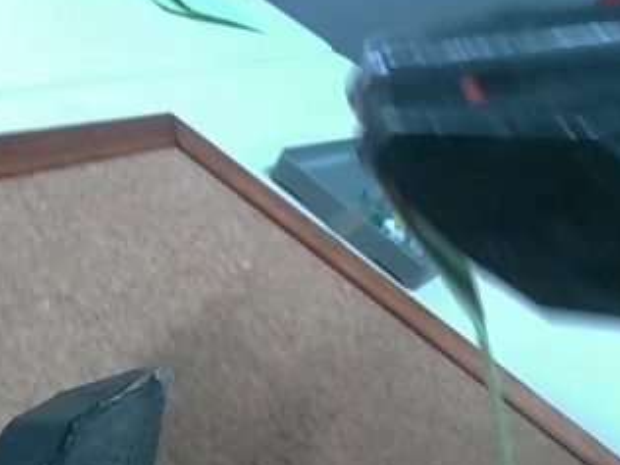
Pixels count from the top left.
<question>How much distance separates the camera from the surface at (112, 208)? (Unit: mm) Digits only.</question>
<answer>251</answer>
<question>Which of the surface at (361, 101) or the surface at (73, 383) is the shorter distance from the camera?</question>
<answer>surface at (361, 101)</answer>
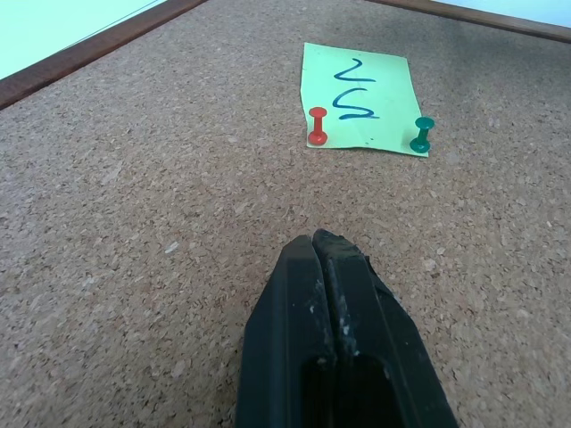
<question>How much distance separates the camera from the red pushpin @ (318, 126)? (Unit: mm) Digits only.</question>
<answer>134</answer>
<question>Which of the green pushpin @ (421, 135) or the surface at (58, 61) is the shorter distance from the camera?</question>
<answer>green pushpin @ (421, 135)</answer>
